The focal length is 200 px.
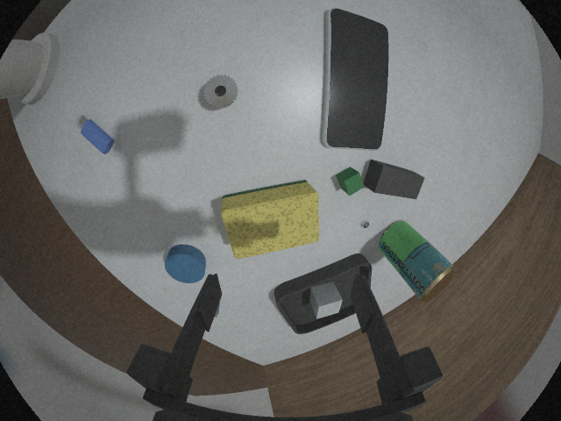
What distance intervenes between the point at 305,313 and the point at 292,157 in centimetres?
29.6

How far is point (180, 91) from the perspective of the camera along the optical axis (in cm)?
14.2

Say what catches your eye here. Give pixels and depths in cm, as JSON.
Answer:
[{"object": "cap", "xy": [186, 263], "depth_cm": 21.3}, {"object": "block", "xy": [393, 180], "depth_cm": 20.7}, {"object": "sponge", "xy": [271, 218], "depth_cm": 18.5}, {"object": "plug", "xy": [95, 134], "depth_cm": 12.4}, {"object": "cube", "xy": [350, 181], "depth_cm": 20.1}, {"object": "gear", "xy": [226, 97], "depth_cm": 13.7}]

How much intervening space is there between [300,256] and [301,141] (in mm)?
154

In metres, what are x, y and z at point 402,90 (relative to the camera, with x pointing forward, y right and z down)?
(0.178, 0.149, -0.146)

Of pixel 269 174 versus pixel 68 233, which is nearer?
pixel 269 174

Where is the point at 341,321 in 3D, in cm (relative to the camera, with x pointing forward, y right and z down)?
(41.2, 14.7, 26.8)

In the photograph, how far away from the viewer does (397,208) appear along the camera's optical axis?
265 millimetres

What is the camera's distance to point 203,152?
17.6cm

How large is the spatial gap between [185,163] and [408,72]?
0.280 meters

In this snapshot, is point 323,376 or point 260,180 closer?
point 260,180

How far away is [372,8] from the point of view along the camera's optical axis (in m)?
0.121

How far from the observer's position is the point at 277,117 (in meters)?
0.175

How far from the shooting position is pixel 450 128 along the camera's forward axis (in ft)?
0.706

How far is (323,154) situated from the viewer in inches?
7.97

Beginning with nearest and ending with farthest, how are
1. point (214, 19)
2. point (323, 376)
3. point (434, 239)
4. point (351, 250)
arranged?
point (214, 19)
point (351, 250)
point (434, 239)
point (323, 376)

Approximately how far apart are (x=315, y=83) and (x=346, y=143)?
0.229 ft

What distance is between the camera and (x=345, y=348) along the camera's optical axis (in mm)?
461
